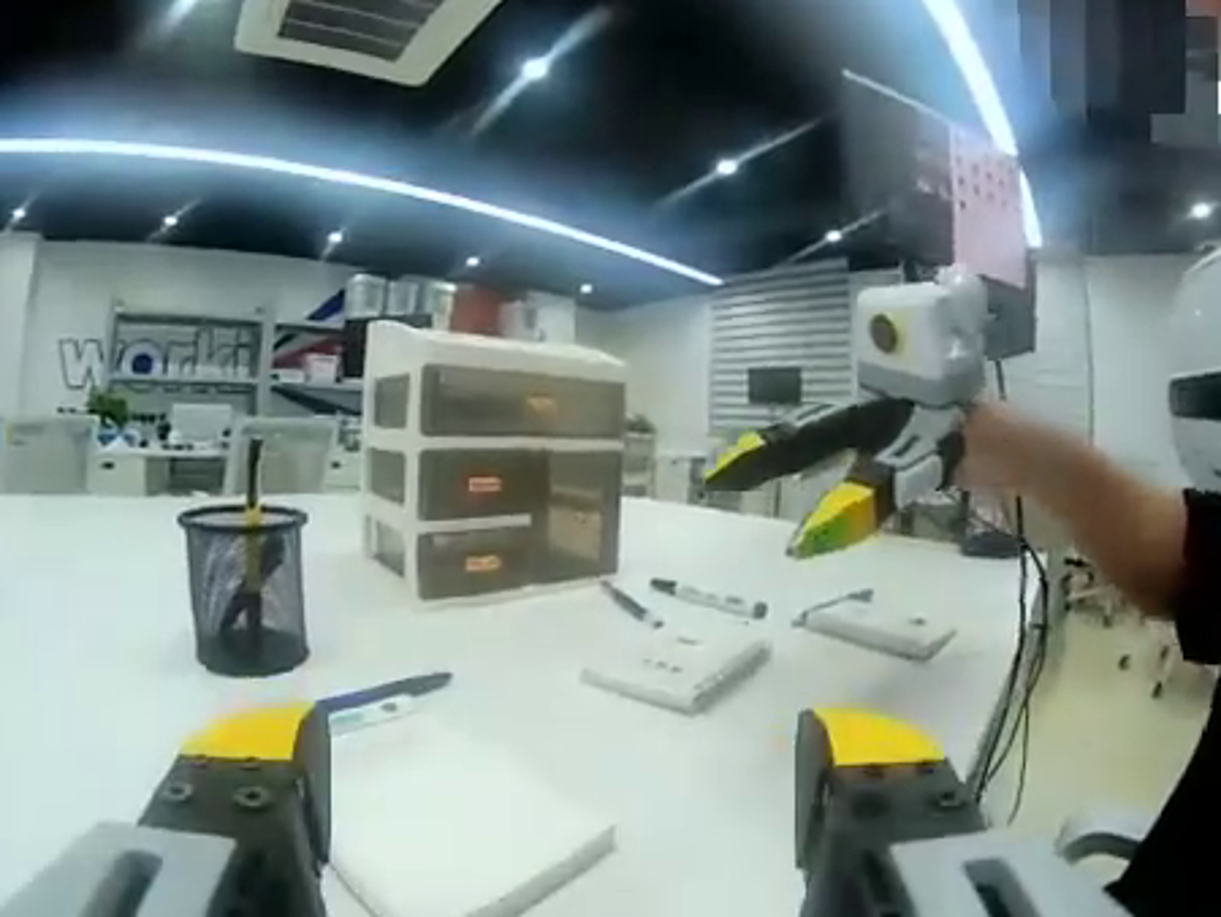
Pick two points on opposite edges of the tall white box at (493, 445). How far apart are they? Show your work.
Real span ≈ 22.4 cm
Edges: (493, 340), (493, 592)
Apparent span = 592 - 340 = 252 px
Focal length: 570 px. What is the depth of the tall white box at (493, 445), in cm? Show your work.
Distance = focal length * real span / apparent span = 570 * 22.4 / 252 = 50.7 cm
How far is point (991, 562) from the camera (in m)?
0.63
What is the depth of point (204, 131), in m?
2.71
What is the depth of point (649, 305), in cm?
640.2
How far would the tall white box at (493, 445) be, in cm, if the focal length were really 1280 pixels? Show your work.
Distance = focal length * real span / apparent span = 1280 * 22.4 / 252 = 113.8 cm
